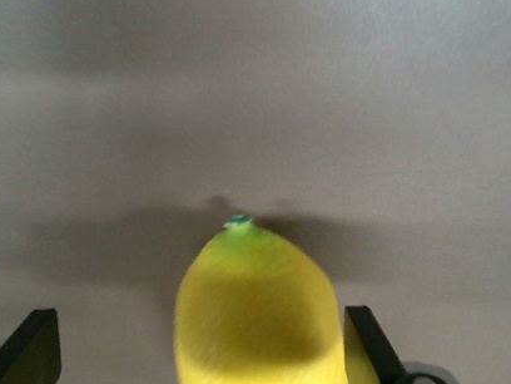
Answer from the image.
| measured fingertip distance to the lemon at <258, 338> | 28 mm |
